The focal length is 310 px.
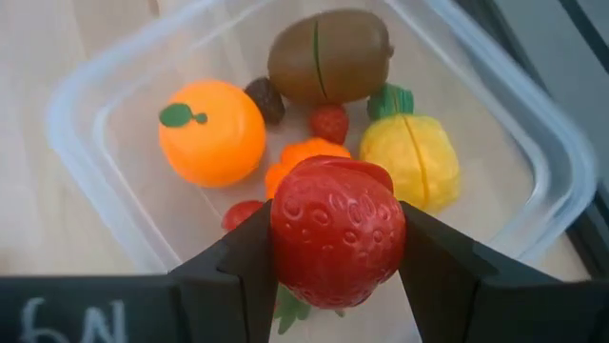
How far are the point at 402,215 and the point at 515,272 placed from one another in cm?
3.2

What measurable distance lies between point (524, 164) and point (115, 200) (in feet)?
0.839

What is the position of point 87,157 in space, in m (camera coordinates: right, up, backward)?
(-0.130, 0.007, -0.183)

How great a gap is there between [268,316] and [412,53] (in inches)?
7.64

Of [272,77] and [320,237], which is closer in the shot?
[320,237]

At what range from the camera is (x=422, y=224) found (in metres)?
0.084

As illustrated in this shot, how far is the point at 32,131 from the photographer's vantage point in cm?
18.5

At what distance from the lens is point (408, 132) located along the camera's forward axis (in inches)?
6.03

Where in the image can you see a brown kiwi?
[327,55]

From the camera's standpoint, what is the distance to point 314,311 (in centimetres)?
17.2

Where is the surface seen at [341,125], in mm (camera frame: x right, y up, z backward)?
(21, 24, -173)

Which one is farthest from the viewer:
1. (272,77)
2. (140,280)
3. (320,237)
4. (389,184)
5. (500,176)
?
(500,176)

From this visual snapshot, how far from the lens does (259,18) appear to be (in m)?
0.212

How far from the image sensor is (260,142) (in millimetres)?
152

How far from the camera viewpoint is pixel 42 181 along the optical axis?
0.179 meters

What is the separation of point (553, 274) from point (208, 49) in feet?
0.848

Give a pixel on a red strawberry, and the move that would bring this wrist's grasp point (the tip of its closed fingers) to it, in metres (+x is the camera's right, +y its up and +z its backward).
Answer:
(332, 211), offset (-0.003, 0.007, 0.027)

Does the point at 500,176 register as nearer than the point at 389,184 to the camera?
No

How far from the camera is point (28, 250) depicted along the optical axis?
17.0 cm
